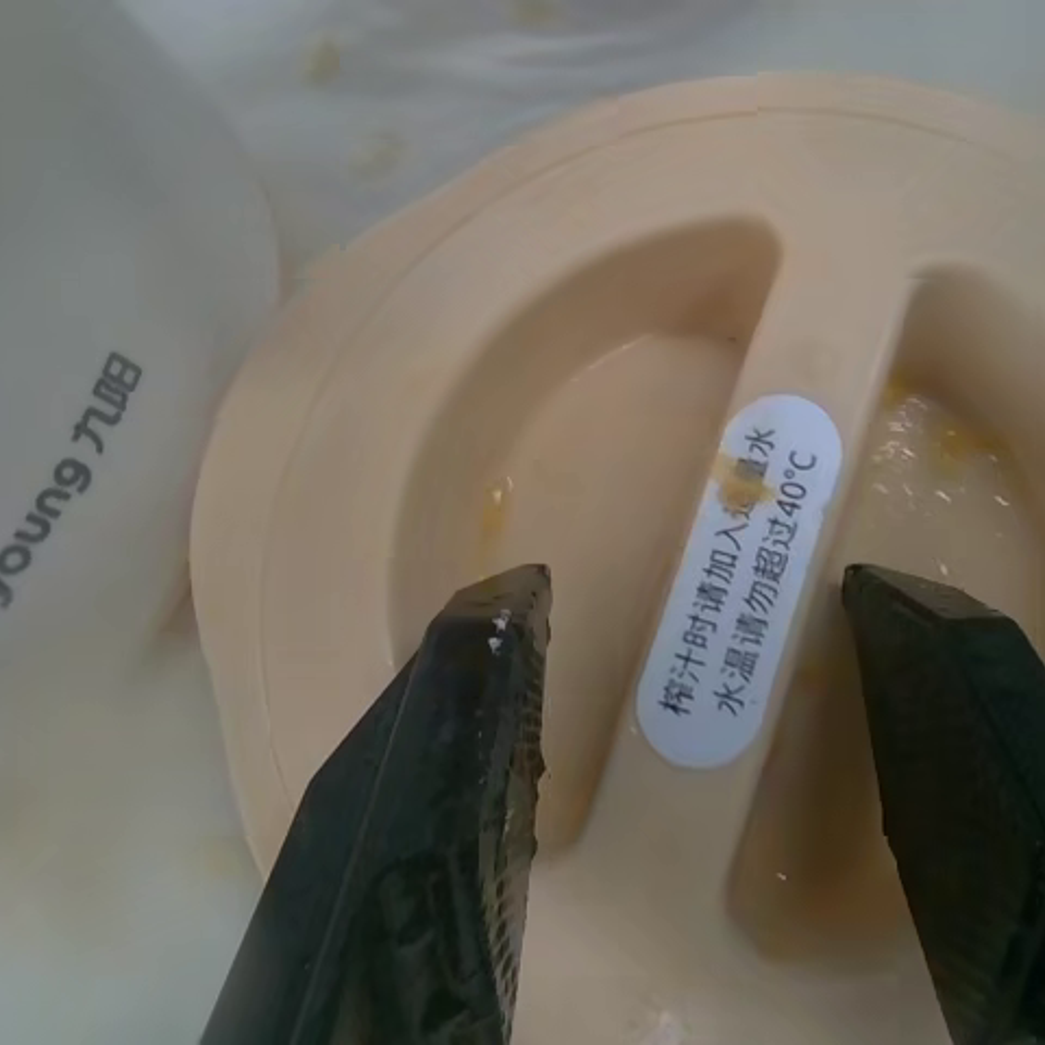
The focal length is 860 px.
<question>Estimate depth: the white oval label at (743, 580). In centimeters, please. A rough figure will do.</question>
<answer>9 cm</answer>
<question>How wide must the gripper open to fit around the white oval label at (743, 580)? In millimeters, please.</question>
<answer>12 mm</answer>
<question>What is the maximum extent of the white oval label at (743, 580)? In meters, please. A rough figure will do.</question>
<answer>0.04 m</answer>
